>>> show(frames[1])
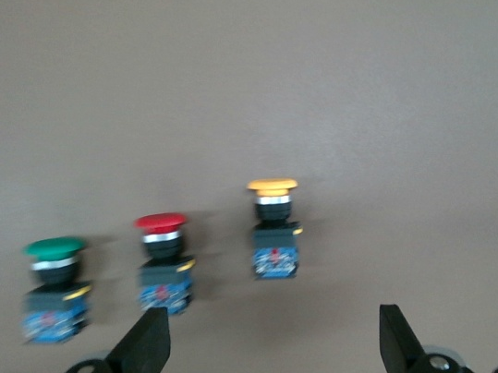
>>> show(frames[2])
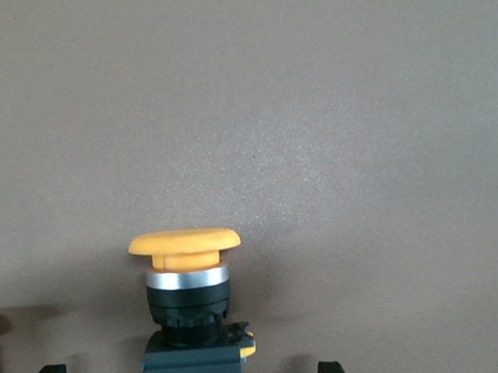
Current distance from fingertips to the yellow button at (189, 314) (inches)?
1.1 in.
